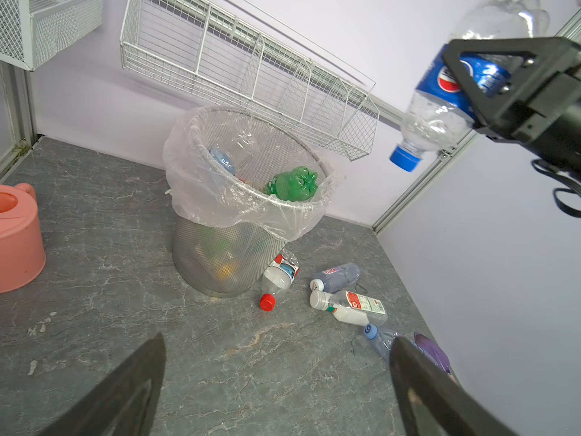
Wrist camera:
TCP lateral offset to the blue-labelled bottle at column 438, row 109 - right: 17.4 centimetres
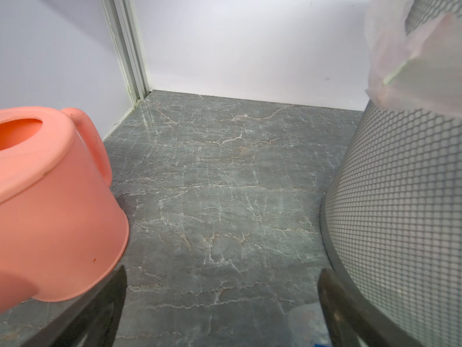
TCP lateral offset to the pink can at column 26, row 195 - left: 9.7 centimetres
